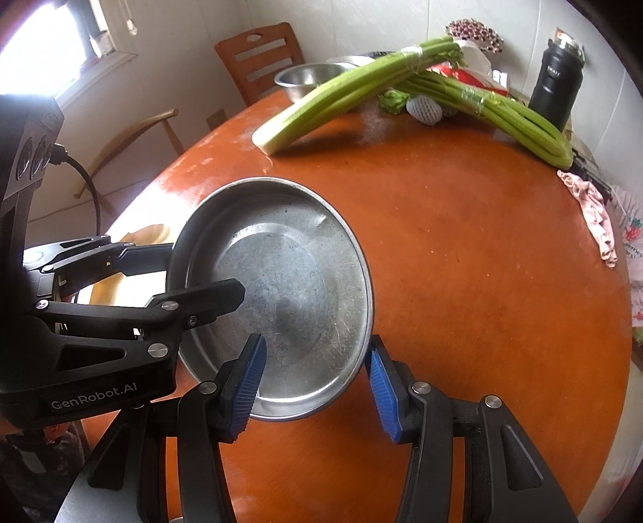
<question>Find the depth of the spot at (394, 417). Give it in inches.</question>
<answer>2.7 in.</answer>
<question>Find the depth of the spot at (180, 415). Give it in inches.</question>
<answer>2.3 in.</answer>
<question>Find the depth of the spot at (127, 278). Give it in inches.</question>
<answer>9.3 in.</answer>
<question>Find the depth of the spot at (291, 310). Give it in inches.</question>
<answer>5.3 in.</answer>
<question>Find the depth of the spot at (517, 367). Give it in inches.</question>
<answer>6.4 in.</answer>
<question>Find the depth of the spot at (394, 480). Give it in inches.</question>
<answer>5.4 in.</answer>
